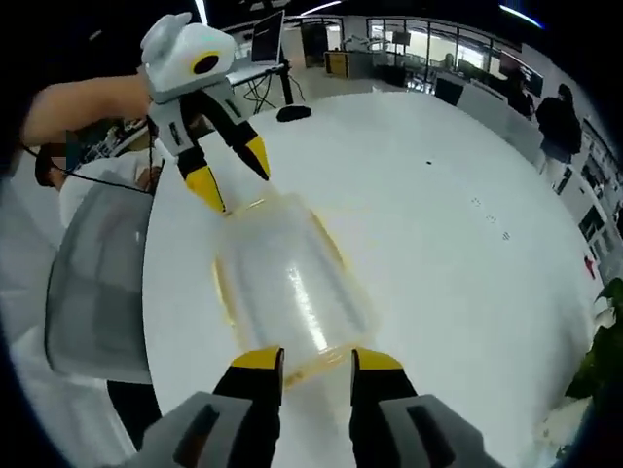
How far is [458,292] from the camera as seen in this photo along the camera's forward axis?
21.0cm

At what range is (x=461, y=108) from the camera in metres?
0.591

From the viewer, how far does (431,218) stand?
0.273m

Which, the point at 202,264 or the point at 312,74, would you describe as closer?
the point at 202,264

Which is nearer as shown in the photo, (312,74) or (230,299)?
(230,299)

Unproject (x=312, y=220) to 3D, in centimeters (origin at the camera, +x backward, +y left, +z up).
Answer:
(-29.0, 0.0, 4.0)

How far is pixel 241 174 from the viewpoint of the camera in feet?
1.226

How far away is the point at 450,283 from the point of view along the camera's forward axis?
0.219m

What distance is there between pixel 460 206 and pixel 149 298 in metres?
0.542

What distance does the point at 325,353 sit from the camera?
0.644 ft

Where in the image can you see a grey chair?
(97, 283)

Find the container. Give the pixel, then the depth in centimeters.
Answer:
[292, 283], 24.3 centimeters

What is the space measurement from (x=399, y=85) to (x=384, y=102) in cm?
413.3

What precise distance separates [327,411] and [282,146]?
1.558ft

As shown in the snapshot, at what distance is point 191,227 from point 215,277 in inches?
4.88

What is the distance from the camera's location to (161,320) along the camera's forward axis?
226mm

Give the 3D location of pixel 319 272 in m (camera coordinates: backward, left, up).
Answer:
(-0.247, -0.008, -0.028)

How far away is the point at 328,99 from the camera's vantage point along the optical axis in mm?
578
